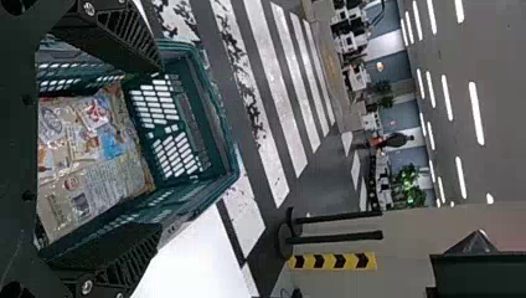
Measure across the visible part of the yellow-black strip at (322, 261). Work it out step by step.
True size ≈ 77.1 cm
Opposite edges: (288, 261), (375, 261)
Size in pixels = 375 − 288 = 87 px
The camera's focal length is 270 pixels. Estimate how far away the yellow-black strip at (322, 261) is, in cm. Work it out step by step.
Distance from the camera = focal length × true size / size in pixels = 270 × 77.1 / 87 = 239.3 cm
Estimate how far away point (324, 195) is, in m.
4.111
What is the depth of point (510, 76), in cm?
357.5
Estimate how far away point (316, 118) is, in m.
4.618
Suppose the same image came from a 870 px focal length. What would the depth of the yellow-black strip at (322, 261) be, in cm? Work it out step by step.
Distance from the camera = focal length × true size / size in pixels = 870 × 77.1 / 87 = 771.0 cm
